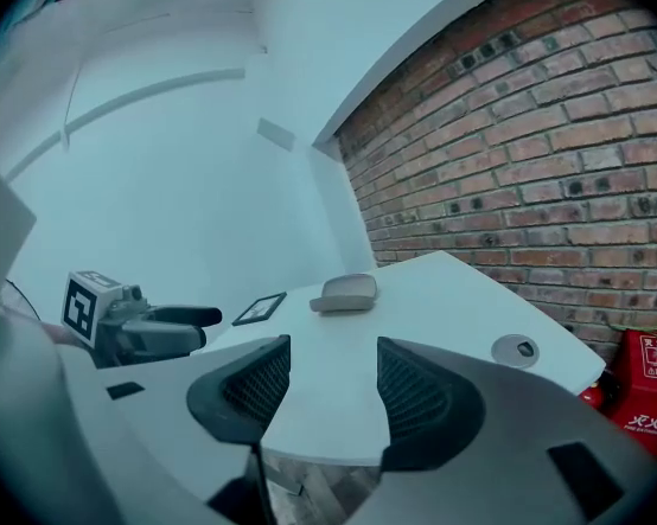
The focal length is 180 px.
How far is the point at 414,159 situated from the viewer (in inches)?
22.29

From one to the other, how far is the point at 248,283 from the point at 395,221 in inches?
30.41

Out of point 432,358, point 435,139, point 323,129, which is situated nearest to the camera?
point 432,358

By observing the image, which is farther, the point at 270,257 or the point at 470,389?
the point at 270,257

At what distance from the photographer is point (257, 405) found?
6.6 cm

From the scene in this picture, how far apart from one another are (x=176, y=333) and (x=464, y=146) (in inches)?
29.44

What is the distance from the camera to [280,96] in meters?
0.793

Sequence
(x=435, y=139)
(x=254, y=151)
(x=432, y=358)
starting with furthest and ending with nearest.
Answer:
1. (x=254, y=151)
2. (x=435, y=139)
3. (x=432, y=358)

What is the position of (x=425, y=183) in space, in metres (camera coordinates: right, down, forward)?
(0.357, -0.287, 0.575)

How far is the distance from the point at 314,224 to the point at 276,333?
650 millimetres

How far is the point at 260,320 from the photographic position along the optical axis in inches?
22.77

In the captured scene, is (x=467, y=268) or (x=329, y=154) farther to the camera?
(x=329, y=154)

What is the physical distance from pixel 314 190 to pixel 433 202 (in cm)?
56.4

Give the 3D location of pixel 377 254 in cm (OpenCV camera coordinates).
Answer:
(27.3, -4.4, 97.2)

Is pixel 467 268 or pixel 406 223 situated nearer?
pixel 467 268

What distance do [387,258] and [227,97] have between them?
134.4 cm

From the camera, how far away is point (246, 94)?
0.770 meters

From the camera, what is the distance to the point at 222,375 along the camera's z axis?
52mm

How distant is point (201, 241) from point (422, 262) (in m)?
0.966

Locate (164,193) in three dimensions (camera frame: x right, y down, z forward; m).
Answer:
(-0.815, -0.324, 0.659)

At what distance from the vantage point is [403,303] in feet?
1.298

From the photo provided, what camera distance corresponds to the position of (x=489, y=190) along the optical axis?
1.300ft

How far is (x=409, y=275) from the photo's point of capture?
52.8 cm
